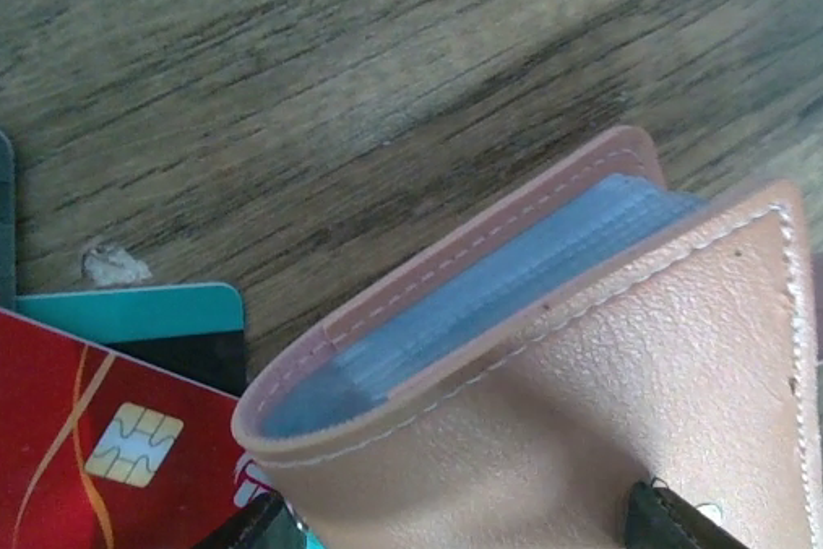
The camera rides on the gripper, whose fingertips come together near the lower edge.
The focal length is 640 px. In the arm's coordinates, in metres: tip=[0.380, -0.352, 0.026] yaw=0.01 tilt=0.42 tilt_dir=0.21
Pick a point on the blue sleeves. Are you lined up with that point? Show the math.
Blue sleeves: at (473, 306)
Where the gripper would land: (466, 526)
Gap right in the picture ≈ 0.002 m
Gap up in the picture ≈ 0.034 m
Picture right, in the arm's axes = (cos(yaw), sin(yaw)) = (cos(0.01), sin(0.01)) = (1.000, 0.010)
Picture up, in the arm's axes = (-sin(yaw), cos(yaw)) = (-0.010, 1.000)
Move = gap right × picture right + gap up × picture up = 0.002 × (1.000, 0.010) + 0.034 × (-0.010, 1.000) = (0.002, 0.034) m
Goal = tip + move = (0.380, -0.352) + (0.002, 0.034) = (0.382, -0.318) m
Length of the move = √(0.002² + 0.034²) = 0.034 m
Lined up (within 0.02 m)? 0.034 ≥ 0.02, so no
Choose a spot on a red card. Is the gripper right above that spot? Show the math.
Red card: at (51, 484)
Where the gripper would land: (466, 526)
Gap right in the picture ≈ -0.053 m
Gap up in the picture ≈ 0.016 m
Picture right, in the arm's axes = (cos(yaw), sin(yaw)) = (cos(0.01), sin(0.01)) = (1.000, 0.010)
Picture up, in the arm's axes = (-sin(yaw), cos(yaw)) = (-0.010, 1.000)
Move = gap right × picture right + gap up × picture up = -0.053 × (1.000, 0.010) + 0.016 × (-0.010, 1.000) = (-0.053, 0.015) m
Goal = tip + move = (0.380, -0.352) + (-0.053, 0.015) = (0.327, -0.337) m
Length of the move = √((-0.053)² + 0.015²) = 0.055 m
Lined up (within 0.02 m)? 0.055 ≥ 0.02, so no
